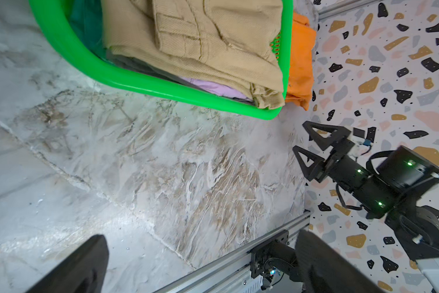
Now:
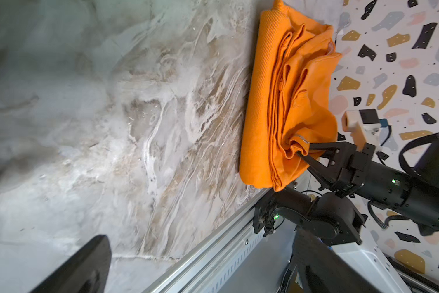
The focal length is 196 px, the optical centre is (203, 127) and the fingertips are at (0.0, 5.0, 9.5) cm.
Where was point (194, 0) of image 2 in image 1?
[214, 120]
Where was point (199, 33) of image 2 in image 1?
[216, 133]
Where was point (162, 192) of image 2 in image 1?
[192, 214]
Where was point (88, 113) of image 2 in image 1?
[170, 165]
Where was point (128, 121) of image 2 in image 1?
[182, 171]
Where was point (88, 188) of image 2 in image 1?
[163, 200]
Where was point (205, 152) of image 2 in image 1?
[216, 195]
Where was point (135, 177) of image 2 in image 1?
[181, 200]
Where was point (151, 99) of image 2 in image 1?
[192, 162]
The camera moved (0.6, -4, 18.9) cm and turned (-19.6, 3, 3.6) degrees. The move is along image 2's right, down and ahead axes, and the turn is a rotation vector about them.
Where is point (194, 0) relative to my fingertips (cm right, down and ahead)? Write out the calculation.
In image 1: (214, 120)
Lens distortion: small, but non-square pixels can throw off triangulation
Depth by eye ~ 16.9 cm
Right of the camera ~ -0.7 cm
Down from the camera ~ -10.3 cm
Offset = (right, down, depth) - fingertips = (-0.7, -10.3, 16.9) - (0.0, 5.0, 9.5) = (-0.7, -15.3, 7.4) cm
Is that point where the fingertips would close? no
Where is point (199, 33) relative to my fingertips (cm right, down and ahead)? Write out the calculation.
In image 1: (216, 133)
Lens distortion: small, but non-square pixels can throw off triangulation
Depth by eye ~ 18.2 cm
Right of the camera ~ -0.4 cm
Down from the camera ~ -8.2 cm
Offset = (right, down, depth) - fingertips = (-0.4, -8.2, 18.2) - (0.0, 5.0, 9.5) = (-0.4, -13.2, 8.7) cm
Is that point where the fingertips would close? no
